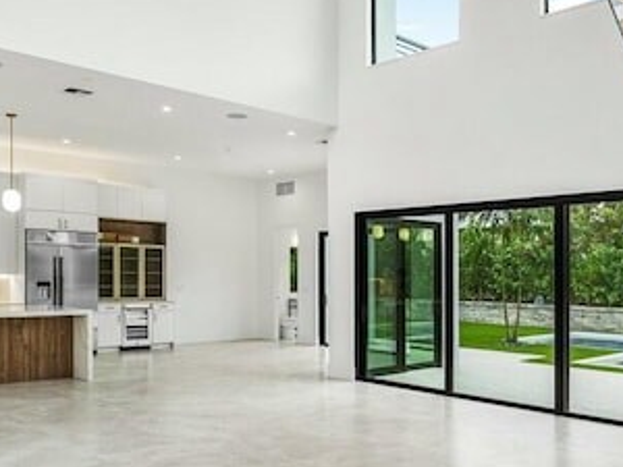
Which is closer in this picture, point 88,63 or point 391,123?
point 88,63

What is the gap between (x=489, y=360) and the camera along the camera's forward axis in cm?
708

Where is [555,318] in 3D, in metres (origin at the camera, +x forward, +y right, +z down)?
(6.39, 2.30, 0.81)

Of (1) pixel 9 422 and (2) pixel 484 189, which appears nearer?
(1) pixel 9 422

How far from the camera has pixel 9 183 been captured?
1031 cm

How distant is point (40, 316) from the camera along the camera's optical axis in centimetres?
826

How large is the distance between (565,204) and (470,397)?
7.37 ft

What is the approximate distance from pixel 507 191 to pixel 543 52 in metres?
1.32

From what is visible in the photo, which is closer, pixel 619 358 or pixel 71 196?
pixel 619 358

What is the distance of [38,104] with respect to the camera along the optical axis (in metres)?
8.04

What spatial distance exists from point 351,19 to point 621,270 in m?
4.55

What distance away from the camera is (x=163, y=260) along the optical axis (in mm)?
12264

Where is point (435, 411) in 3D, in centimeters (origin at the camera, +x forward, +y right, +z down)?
(643, 119, 172)

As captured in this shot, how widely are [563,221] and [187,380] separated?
4712mm

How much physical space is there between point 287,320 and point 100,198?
4193 mm

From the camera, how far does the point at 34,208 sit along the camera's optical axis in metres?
10.4

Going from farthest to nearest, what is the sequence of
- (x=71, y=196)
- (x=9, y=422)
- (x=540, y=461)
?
(x=71, y=196) → (x=9, y=422) → (x=540, y=461)

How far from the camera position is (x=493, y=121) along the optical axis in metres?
7.00

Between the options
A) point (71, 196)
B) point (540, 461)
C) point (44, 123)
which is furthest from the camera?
point (71, 196)

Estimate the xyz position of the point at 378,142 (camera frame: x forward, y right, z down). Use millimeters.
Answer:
(8146, 791, -1051)

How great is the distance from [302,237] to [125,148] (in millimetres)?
3664

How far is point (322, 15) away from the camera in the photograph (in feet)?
28.6

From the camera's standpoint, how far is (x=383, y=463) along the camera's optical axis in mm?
4589
